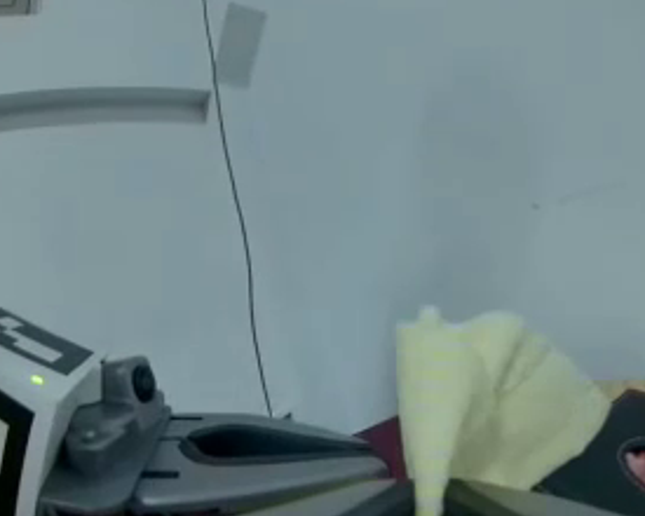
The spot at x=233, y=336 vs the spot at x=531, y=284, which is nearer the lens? The spot at x=531, y=284.
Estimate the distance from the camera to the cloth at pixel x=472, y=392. Approx. 100 millimeters.
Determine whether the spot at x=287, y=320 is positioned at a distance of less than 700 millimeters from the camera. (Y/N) N.
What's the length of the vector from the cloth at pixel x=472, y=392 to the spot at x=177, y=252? Approx. 775 millimeters.
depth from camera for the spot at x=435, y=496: Approx. 83 millimeters.
